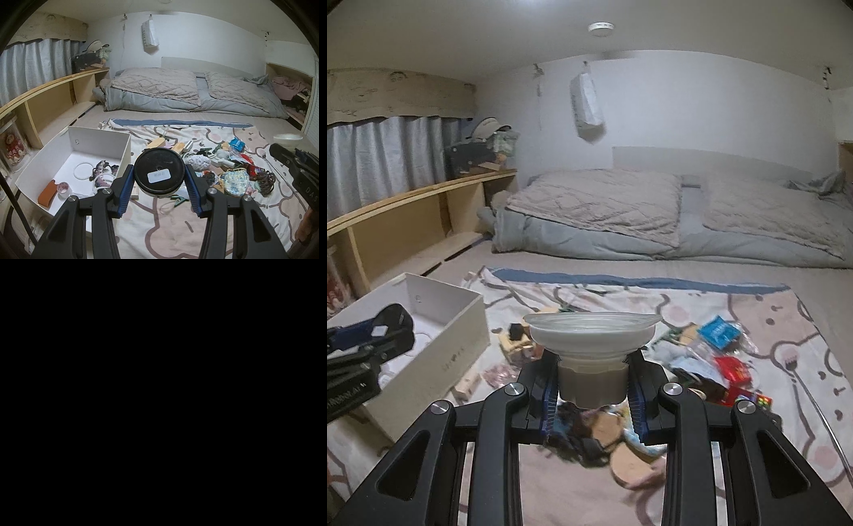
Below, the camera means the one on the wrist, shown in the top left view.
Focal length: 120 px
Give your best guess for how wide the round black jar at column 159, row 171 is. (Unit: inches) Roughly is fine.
My estimate is 2 inches.

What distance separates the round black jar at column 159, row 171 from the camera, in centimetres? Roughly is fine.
It's 10 centimetres away.

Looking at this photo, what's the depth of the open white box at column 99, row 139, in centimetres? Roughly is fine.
Approximately 39 centimetres.

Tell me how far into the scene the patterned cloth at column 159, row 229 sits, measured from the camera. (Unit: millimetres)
I'd say 224 millimetres.

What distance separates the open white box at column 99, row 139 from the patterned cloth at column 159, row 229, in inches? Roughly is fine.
The distance is about 13 inches.

